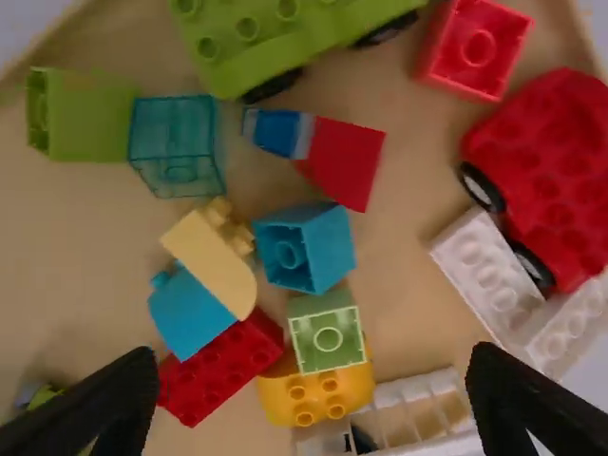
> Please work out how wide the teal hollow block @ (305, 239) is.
43 mm
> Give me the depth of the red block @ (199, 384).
177 mm
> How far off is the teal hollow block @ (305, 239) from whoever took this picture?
151 mm
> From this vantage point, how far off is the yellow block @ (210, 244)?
150 mm
